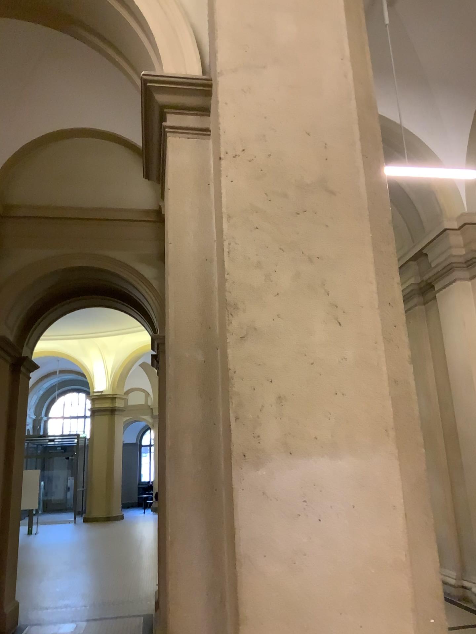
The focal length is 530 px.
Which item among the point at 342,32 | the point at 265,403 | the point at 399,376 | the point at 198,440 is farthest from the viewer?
the point at 342,32

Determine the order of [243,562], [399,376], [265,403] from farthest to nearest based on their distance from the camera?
[399,376] > [265,403] > [243,562]

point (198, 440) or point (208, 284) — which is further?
point (208, 284)

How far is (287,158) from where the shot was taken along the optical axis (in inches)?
75.7

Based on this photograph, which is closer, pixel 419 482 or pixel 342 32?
pixel 419 482

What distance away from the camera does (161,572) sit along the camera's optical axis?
1704mm

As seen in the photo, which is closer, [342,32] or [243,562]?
[243,562]

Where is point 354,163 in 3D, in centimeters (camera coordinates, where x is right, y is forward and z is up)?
(44, 197, 55)

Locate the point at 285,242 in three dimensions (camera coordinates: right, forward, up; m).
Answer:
(0.17, 1.83, 0.23)

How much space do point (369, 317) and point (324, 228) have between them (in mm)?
350

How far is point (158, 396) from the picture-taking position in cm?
182

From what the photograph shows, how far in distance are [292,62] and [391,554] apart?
5.83 feet

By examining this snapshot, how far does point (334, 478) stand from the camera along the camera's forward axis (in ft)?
5.31

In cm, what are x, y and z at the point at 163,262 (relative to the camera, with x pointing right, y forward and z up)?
(-27, 194, 18)

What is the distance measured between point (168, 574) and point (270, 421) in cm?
60

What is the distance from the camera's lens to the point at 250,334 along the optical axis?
1.71 meters

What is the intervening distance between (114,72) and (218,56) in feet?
3.25

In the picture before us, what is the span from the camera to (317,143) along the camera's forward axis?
1.96 meters

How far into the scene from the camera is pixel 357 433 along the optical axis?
167 centimetres

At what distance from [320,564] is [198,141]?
5.16ft

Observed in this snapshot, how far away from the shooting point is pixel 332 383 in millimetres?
1702

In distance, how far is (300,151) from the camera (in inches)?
76.3

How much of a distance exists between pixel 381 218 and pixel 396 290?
11.4 inches
